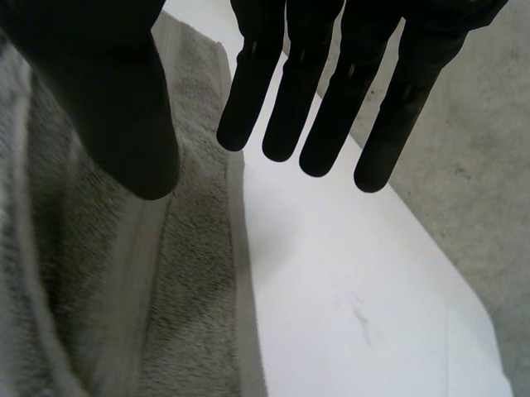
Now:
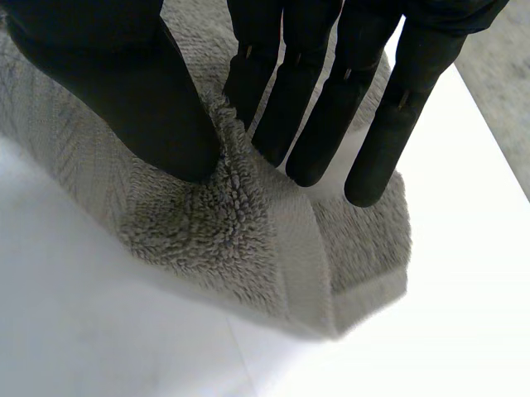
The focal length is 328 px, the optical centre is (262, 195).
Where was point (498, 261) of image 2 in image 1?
[388, 247]
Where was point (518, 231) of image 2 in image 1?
[396, 219]
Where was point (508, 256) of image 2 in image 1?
[393, 241]
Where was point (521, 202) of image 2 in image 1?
[393, 195]
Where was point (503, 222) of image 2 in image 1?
[384, 214]
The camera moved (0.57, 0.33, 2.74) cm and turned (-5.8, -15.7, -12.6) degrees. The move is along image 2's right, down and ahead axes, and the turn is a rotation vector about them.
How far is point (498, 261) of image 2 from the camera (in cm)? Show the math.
Same point in image 1: (388, 247)
Lens distortion: small
Without the rotation = (388, 247) rotated by (5.8, 15.7, 12.6) degrees = (489, 259)
Parallax in x = 489 - 498 = -9 px, too small to triangulate
Depth ≈ 34.2 cm
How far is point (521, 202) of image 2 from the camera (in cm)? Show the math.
Same point in image 1: (393, 195)
Lens distortion: small
Without the rotation = (393, 195) rotated by (5.8, 15.7, 12.6) degrees = (513, 204)
Parallax in x = 513 - 521 = -8 px, too small to triangulate
Depth ≈ 45.8 cm
